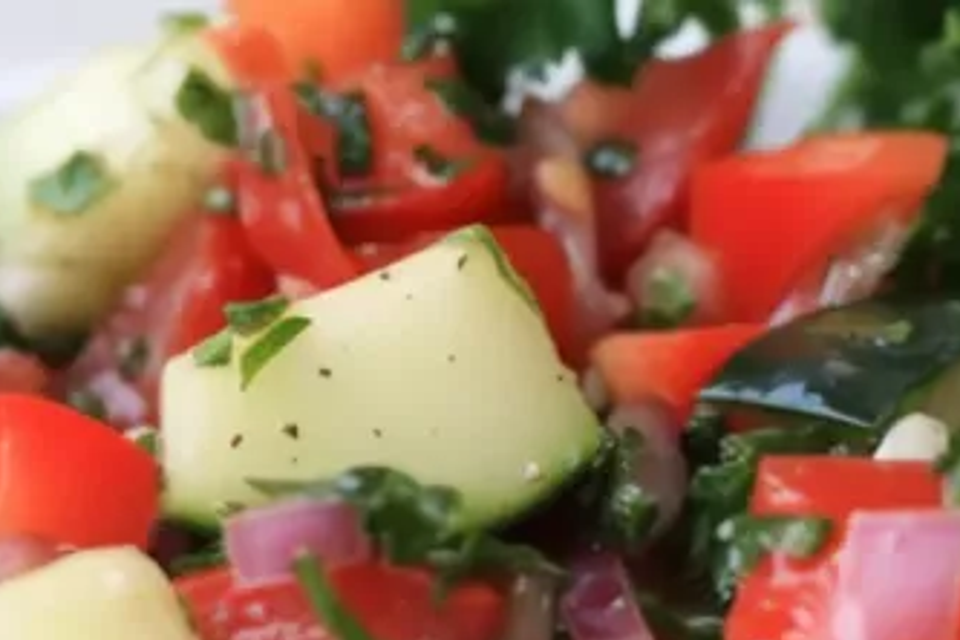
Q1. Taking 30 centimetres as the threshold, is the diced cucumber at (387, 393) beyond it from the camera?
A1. no

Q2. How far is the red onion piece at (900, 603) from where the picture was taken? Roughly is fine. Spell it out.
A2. eighteen centimetres

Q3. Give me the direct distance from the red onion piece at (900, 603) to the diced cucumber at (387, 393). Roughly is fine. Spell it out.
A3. three centimetres

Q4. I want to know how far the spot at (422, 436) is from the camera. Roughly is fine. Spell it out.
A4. twenty centimetres

